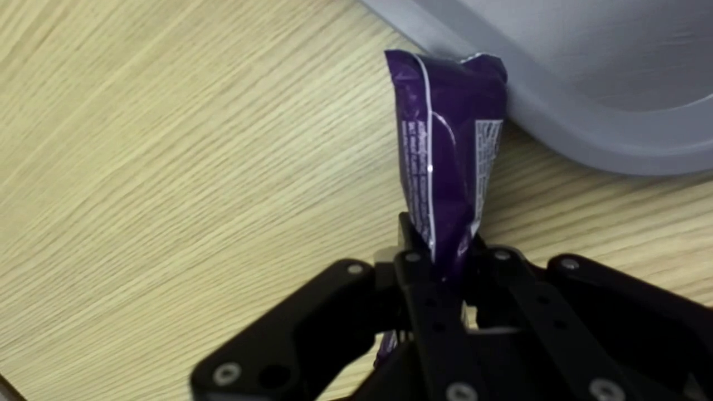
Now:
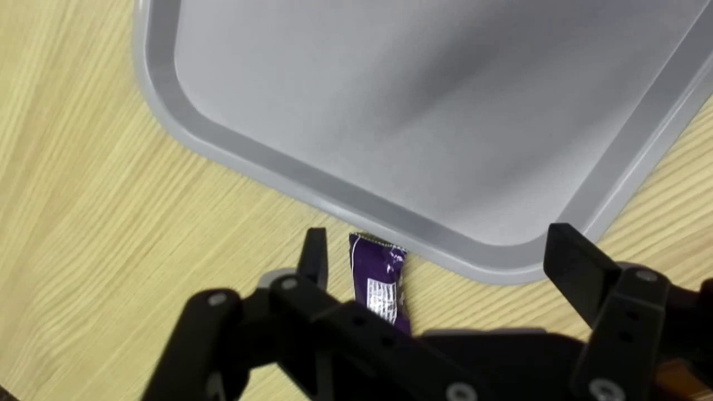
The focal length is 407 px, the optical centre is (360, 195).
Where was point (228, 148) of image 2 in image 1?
out of view
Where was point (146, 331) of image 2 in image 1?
[35, 171]
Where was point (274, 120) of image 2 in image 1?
out of view
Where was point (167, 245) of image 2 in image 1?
[74, 32]
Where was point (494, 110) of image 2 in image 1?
out of view
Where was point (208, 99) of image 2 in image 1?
out of view
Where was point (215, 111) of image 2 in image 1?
out of view
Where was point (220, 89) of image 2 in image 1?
out of view
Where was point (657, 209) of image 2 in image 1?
out of view
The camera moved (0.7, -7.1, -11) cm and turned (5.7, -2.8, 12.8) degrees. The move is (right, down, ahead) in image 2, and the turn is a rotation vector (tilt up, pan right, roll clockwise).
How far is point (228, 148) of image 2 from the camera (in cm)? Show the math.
Same point in image 1: out of view, so can't triangulate
Estimated depth ~ 27.1 cm
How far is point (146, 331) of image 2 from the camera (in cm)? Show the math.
Same point in image 1: (35, 171)
Lens distortion: small
Without the rotation = (35, 171) rotated by (-5.7, 2.8, -12.8) degrees = (71, 280)
Disparity in x = 71 - 146 = -75 px
Pixels from centre = 71 - 360 = -289 px
Depth = (focal length * move right - pixels from centre * move ahead) / disparity = (407 * 0.7 - (-289) * (-11)) / (-75) = (284.9 - 3179) / (-75) = -2894.1 / (-75) = 38.6 cm
